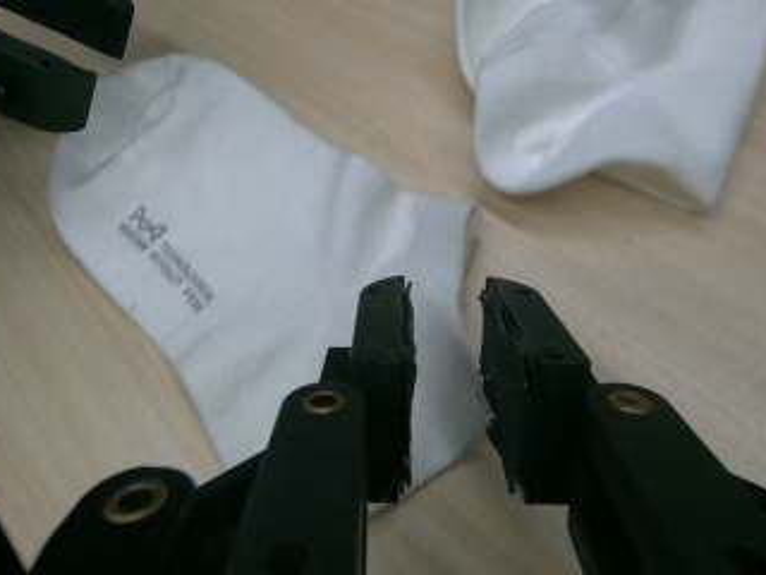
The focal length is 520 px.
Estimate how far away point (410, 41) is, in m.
0.191
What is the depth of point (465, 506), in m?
0.117
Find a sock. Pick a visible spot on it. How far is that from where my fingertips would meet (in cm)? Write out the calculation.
Where the fingertips would meet: pixel (440, 317), depth ~ 11.2 cm
Sock: pixel (613, 82), depth ~ 15.9 cm
Ahead = object depth - fingertip depth = 15.9 - 11.2 = 4.7 cm
Right of the fingertips ~ 5.7 cm
Down from the fingertips ~ -6.9 cm
Straight-line distance = sqrt(ahead**2 + right**2 + down**2) = sqrt(4.7**2 + 5.7**2 + (-6.9)**2) = 10.1 cm
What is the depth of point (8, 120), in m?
0.203
